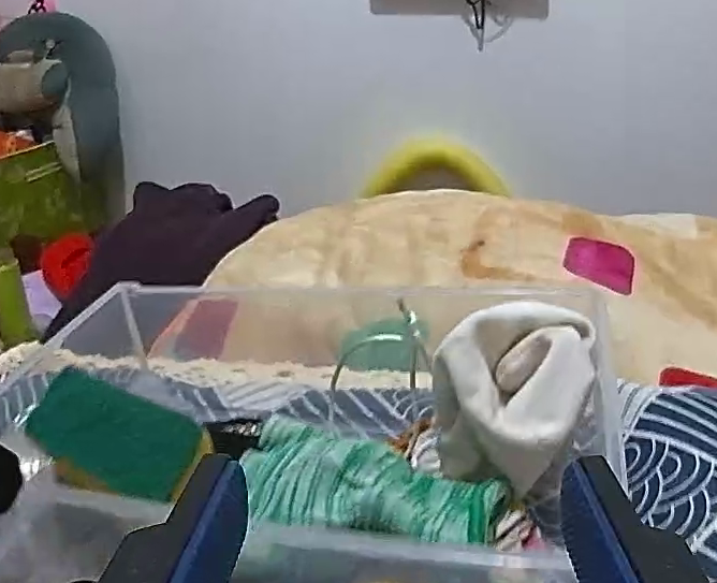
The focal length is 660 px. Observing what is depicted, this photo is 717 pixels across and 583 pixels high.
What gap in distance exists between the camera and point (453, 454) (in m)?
0.247

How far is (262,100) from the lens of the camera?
1.636m

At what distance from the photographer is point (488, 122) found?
4.905ft

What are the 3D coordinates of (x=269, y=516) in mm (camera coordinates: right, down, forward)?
(-30, 74, 210)

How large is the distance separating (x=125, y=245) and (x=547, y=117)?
1.011 meters

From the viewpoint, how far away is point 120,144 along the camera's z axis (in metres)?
1.792

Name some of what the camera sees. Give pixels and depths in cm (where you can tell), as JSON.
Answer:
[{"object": "clear plastic bin", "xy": [118, 318]}, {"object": "white drawstring pouch", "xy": [515, 393], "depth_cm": 24.6}]

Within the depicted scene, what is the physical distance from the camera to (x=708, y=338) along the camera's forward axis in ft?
2.020

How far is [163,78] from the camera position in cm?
168.7

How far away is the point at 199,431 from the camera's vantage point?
21.2cm

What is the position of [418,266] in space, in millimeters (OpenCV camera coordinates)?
(66, -28, 744)

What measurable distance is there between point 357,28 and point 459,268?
97.8cm

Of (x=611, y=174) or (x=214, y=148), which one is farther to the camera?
(x=214, y=148)

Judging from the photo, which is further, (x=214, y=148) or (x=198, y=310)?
(x=214, y=148)

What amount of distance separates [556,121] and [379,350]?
1271mm

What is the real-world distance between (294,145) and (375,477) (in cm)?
151.6

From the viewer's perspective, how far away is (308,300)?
1.071 feet

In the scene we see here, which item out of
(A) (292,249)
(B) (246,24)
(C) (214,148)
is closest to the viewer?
(A) (292,249)
